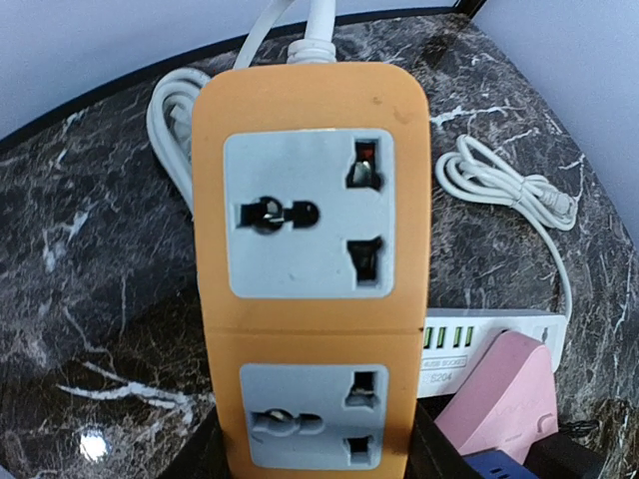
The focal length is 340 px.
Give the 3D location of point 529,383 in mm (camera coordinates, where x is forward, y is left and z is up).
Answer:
(161, -128, -84)

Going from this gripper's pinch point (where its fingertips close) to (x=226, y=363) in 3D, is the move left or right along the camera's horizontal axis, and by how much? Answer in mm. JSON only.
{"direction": "left", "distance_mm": 22}

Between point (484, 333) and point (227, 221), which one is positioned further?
point (484, 333)

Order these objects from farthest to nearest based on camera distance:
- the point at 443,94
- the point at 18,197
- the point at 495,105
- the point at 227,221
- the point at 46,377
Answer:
the point at 495,105 → the point at 443,94 → the point at 18,197 → the point at 46,377 → the point at 227,221

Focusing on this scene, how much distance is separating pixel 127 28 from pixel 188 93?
3.91 inches

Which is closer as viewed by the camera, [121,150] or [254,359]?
[254,359]

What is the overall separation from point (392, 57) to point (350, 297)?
331 millimetres

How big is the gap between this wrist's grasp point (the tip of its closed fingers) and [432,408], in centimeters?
15.1

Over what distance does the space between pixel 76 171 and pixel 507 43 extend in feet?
2.110

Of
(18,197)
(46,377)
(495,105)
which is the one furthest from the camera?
(495,105)

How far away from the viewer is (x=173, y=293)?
0.184m

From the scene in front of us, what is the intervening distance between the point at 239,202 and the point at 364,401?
2.08 inches

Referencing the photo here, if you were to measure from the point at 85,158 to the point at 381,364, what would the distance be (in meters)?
0.224

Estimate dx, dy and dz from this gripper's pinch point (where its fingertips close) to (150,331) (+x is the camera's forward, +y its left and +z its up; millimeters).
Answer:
(81, 92, 3)

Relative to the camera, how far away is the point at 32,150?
0.182 meters

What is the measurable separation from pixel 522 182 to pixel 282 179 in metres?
0.290

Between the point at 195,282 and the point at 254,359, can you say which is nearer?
the point at 254,359

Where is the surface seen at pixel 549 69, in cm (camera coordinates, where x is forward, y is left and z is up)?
(42.4, -39.8, 28.6)

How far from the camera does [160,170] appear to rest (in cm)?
20.6

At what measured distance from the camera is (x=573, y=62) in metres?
0.389

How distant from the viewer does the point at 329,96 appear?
0.062 meters

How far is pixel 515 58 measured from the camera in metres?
0.460

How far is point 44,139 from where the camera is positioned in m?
0.187

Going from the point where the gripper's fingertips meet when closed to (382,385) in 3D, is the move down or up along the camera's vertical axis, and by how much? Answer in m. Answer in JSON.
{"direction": "up", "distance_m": 0.022}

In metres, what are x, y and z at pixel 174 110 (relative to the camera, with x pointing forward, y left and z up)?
(0.192, 0.085, 0.082)

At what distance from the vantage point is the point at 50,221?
0.568 ft

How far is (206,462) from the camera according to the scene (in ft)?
0.222
